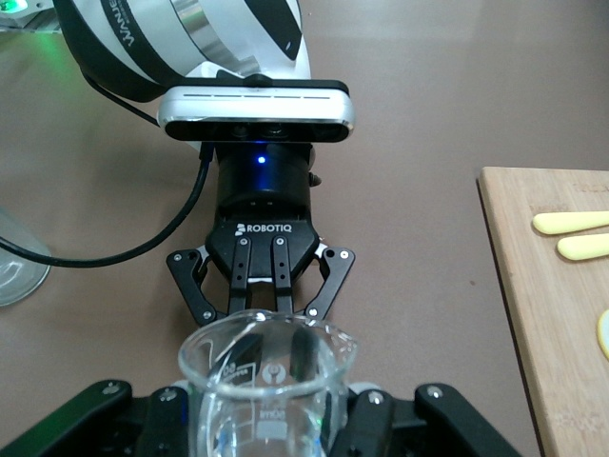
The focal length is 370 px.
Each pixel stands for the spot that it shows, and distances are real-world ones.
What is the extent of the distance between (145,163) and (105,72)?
0.640 ft

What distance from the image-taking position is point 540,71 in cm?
50.4

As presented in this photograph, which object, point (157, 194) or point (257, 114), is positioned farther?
point (157, 194)

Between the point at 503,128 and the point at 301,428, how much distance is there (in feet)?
1.483

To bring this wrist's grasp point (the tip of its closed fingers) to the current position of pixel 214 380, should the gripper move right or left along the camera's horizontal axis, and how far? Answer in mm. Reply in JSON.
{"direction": "left", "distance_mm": 19}

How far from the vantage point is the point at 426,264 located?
340 mm

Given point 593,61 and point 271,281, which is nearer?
point 271,281

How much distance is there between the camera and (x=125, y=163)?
423mm

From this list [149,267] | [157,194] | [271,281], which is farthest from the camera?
[157,194]

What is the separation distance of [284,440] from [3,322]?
1.102 ft

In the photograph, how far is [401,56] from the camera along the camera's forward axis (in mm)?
532

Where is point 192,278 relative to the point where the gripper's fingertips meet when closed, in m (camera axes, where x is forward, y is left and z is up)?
(0.057, 0.058, 0.031)

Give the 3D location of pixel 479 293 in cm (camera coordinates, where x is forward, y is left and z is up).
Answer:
(32.2, -15.1, -5.6)

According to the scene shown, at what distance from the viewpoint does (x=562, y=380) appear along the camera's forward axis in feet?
0.864

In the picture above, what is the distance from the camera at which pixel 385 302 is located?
1.048 feet

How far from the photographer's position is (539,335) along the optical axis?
11.10 inches

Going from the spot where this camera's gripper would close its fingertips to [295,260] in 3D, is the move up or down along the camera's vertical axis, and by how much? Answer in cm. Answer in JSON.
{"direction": "up", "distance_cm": 4.1}

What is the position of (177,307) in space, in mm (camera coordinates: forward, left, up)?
(321, 113, -68)

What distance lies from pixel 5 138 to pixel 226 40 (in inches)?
15.17

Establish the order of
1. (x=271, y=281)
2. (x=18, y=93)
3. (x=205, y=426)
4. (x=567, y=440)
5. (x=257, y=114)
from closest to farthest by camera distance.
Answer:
1. (x=205, y=426)
2. (x=257, y=114)
3. (x=271, y=281)
4. (x=567, y=440)
5. (x=18, y=93)

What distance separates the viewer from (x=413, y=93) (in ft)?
1.581

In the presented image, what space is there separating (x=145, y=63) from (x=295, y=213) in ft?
0.445

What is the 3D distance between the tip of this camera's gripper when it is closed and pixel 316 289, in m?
0.166

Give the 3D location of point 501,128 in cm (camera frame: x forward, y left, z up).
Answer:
(44.2, -23.6, 12.3)

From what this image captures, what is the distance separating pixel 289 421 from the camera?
10.5 cm

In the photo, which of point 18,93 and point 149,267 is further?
point 18,93

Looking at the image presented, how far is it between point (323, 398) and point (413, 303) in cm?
22.5
